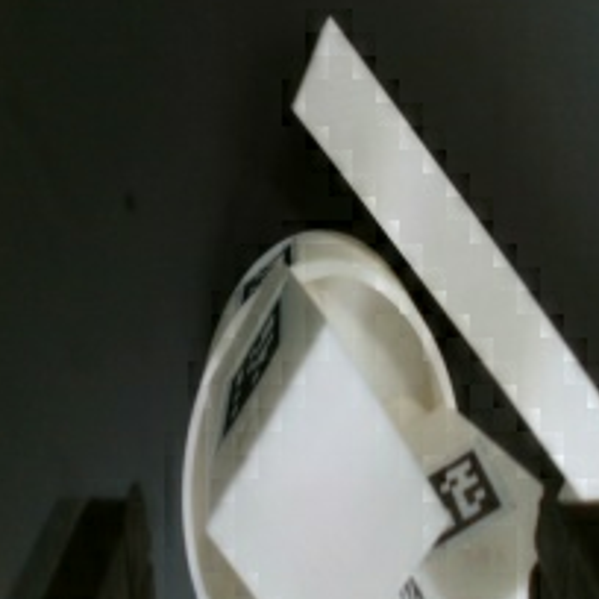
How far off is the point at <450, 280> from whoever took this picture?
0.158 meters.
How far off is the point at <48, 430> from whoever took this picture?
0.192 meters.
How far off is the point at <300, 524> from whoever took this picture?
0.094 meters.
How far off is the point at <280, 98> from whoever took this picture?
0.177 meters.
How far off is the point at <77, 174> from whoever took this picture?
0.179 meters.
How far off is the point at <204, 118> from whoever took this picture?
0.178 meters.
